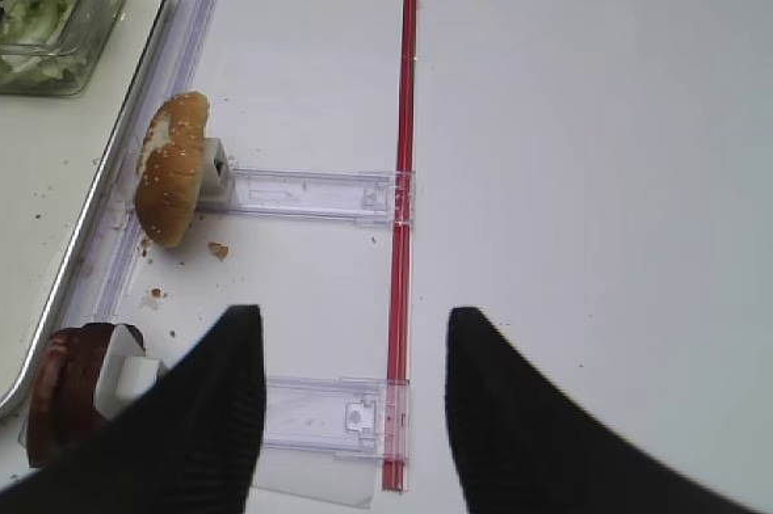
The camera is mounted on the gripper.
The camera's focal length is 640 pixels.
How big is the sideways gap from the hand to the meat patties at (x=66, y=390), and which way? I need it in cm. Left 12.6 cm
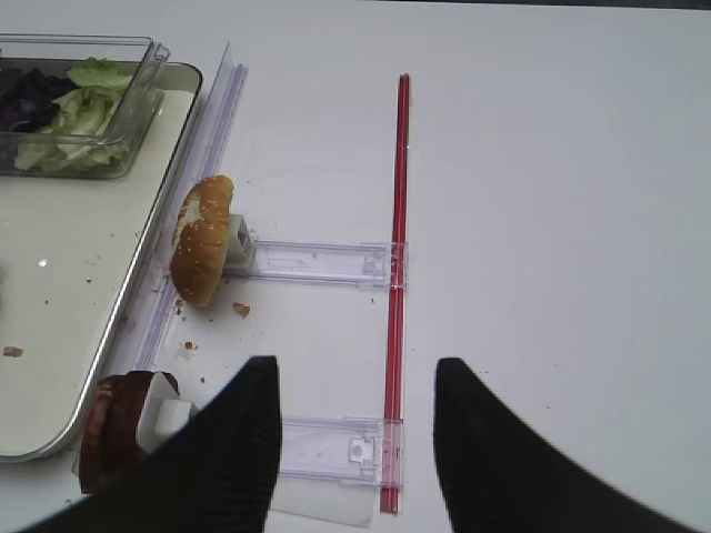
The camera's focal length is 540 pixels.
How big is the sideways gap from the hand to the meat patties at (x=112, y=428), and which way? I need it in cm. Left 12.5 cm
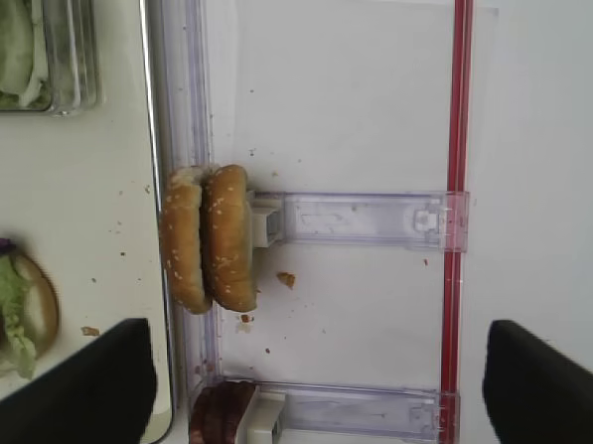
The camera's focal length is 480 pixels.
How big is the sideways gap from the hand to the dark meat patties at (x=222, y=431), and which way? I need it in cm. Left 5.9 cm
